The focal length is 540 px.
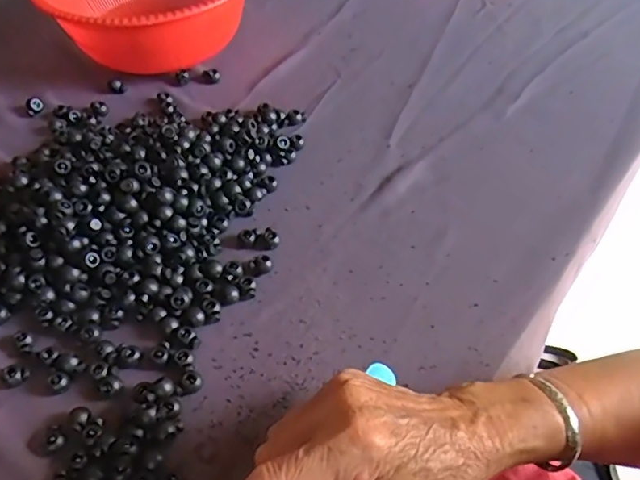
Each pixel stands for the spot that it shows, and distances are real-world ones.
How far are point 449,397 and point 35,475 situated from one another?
0.862 ft

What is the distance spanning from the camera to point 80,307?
1.326ft

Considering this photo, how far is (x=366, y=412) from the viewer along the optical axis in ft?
0.796

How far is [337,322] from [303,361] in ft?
0.138

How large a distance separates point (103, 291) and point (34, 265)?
0.187 ft

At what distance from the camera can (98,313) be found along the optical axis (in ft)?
1.323

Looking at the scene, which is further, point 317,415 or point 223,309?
point 223,309

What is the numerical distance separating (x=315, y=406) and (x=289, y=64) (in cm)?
43.7

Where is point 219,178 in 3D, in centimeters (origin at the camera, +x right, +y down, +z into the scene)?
(-8.6, -5.1, 46.7)

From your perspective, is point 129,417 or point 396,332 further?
point 396,332

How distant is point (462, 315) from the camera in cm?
41.6

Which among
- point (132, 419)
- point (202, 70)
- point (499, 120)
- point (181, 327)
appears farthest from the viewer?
point (202, 70)

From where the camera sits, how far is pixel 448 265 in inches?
17.56

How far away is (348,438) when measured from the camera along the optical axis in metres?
0.231

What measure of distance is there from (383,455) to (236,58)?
0.494m

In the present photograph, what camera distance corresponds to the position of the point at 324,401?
260 mm

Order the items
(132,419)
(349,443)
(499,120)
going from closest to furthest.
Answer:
(349,443) → (132,419) → (499,120)

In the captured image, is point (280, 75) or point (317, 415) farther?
point (280, 75)

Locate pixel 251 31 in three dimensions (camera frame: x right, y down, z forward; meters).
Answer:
(-0.078, -0.239, 0.639)

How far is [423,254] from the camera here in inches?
17.73

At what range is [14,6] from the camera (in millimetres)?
673

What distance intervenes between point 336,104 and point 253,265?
21.4 cm

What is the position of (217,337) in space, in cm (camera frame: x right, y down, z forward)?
(-7.6, 7.4, 39.9)
